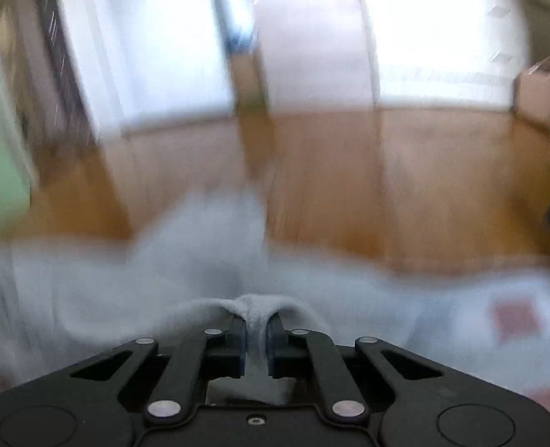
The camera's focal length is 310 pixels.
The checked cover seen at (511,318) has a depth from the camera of 253 mm.
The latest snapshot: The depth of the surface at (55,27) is 1436 mm.
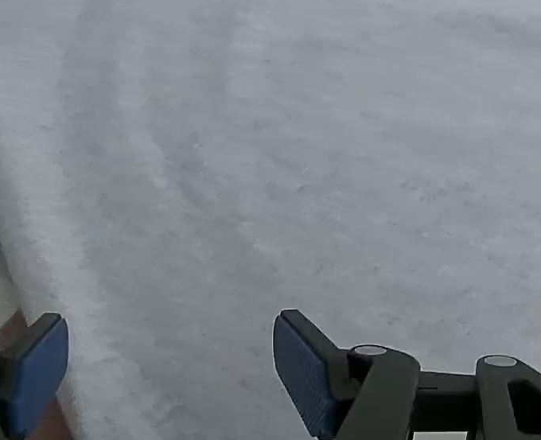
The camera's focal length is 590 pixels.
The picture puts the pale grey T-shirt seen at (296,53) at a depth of 266 mm.
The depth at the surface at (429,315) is 195 mm.
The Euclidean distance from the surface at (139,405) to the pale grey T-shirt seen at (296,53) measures 170 mm.
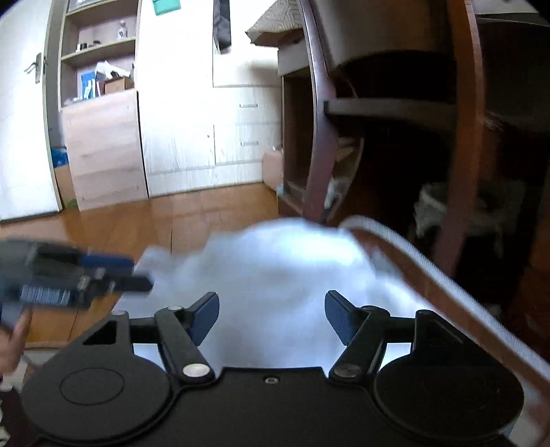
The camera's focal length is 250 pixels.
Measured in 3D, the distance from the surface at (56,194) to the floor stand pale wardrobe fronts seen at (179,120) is 889 mm.
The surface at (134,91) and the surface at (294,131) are 847 mm apart.
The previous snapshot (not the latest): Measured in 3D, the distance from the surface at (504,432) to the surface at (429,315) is 126 mm.
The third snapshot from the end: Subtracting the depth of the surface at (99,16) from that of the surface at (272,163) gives -473 mm.
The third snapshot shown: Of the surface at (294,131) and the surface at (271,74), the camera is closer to the surface at (294,131).
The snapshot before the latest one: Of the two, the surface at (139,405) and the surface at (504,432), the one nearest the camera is the surface at (504,432).
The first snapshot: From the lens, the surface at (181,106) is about 1392 mm away.
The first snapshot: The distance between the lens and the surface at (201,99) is 1347 mm.
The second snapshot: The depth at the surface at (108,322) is 193 mm.
